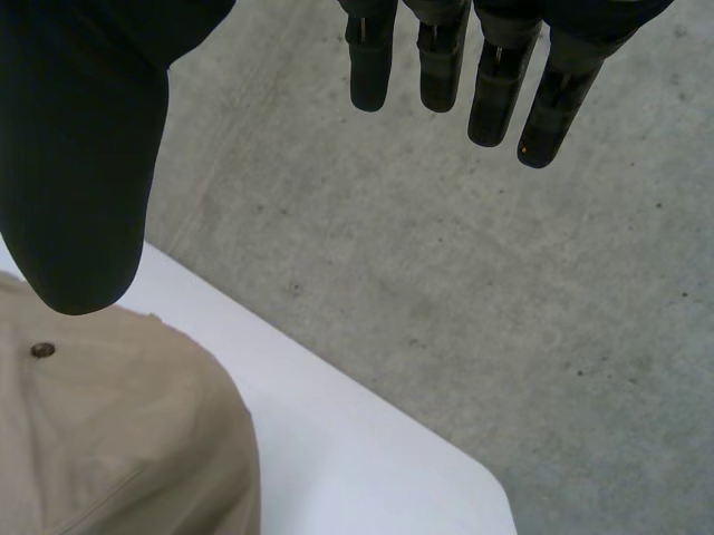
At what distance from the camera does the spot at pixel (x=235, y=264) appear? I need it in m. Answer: Roughly 0.700 m
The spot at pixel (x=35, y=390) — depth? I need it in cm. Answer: Roughly 30.4 cm
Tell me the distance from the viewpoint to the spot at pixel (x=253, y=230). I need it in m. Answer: Roughly 0.687 m
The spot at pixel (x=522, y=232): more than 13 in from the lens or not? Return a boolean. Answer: True
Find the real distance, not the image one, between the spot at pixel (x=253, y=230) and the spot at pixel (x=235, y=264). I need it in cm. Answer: Roughly 6.4 cm
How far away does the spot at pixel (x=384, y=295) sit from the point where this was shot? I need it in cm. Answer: Roughly 67.3 cm
